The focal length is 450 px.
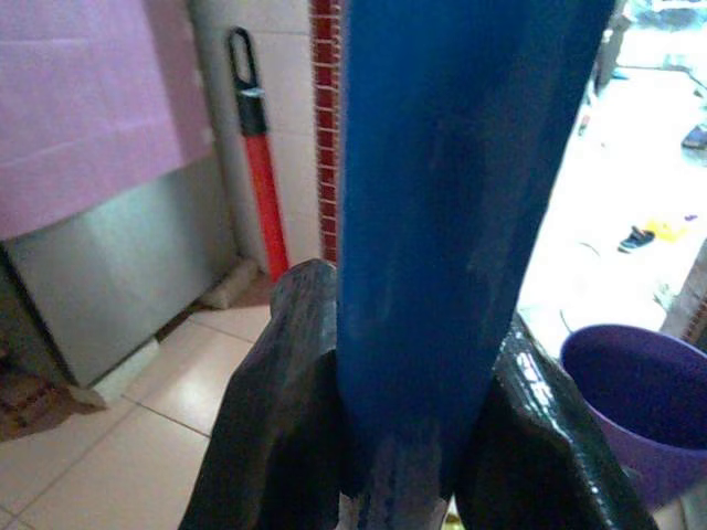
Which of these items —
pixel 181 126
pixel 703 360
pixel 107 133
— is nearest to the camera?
pixel 703 360

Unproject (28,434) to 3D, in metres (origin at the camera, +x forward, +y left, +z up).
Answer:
(0.954, 0.697, -0.375)

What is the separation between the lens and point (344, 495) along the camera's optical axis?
0.072 metres

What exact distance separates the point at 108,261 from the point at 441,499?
103.2cm

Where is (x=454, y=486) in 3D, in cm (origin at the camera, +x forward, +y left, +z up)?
(7.1, -1.6, -3.6)

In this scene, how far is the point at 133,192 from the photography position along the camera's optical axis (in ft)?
3.191

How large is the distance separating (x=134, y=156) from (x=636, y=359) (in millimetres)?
1079

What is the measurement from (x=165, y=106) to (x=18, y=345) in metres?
0.605

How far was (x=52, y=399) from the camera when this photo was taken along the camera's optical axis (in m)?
1.005

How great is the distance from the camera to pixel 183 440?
94.2 centimetres

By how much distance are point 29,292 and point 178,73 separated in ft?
1.831

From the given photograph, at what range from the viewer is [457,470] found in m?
0.069

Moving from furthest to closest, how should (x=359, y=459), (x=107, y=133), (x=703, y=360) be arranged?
(x=107, y=133)
(x=703, y=360)
(x=359, y=459)

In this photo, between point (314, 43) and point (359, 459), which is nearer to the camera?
point (359, 459)

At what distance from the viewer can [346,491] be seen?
71mm

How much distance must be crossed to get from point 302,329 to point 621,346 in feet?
3.018

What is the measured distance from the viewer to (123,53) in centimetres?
88.9

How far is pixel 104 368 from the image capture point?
38.99 inches

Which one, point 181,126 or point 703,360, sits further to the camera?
point 181,126

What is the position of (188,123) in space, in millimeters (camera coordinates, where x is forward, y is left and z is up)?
(1070, 396, 328)

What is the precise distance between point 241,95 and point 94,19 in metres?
0.714

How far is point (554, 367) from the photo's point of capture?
0.065 m

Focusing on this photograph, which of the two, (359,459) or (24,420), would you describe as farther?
(24,420)
